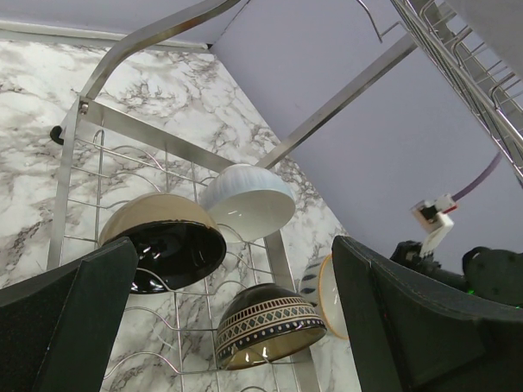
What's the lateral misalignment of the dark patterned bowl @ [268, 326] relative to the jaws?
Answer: right by 0.023m
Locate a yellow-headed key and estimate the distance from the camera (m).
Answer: I don't see a yellow-headed key.
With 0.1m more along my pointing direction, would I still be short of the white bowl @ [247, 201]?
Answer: yes
